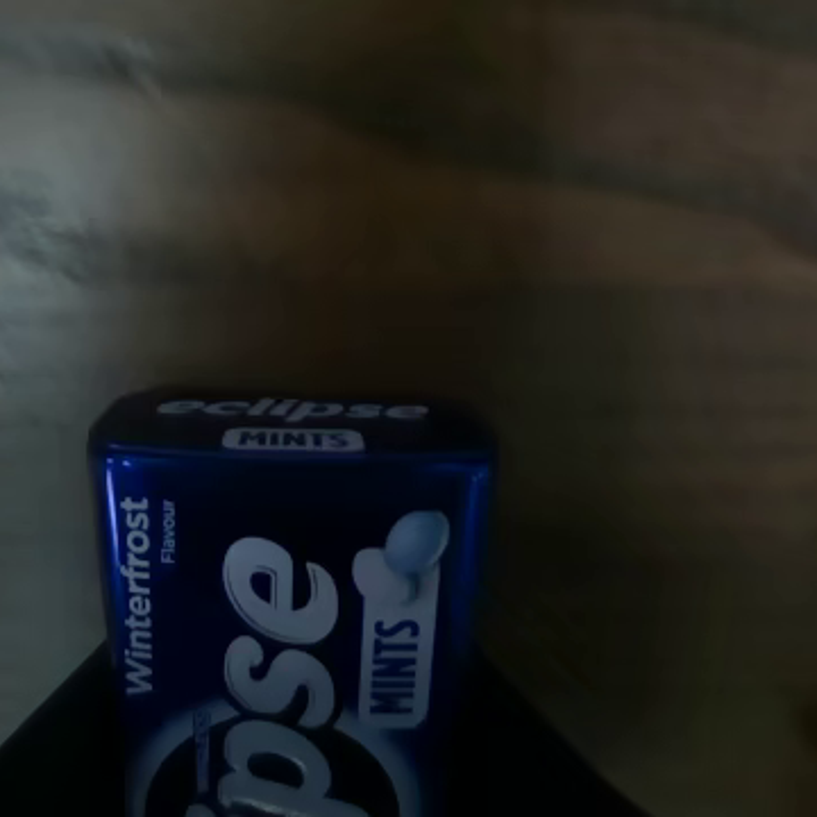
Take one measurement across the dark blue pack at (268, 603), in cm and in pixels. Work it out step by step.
Actual size ~ 3.4 cm
Endpoints: (107, 603), (470, 603)
Size in pixels = 470 - 107 = 363 px
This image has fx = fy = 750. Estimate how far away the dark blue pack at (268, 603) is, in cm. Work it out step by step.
Depth = focal length * actual size / size in pixels = 750 * 3.4 / 363 = 7.0 cm
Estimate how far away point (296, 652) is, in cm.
7.0
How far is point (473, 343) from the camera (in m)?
0.09
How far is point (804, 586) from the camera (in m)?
0.10
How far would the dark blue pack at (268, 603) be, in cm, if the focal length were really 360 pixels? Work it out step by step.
Depth = focal length * actual size / size in pixels = 360 * 3.4 / 363 = 3.4 cm
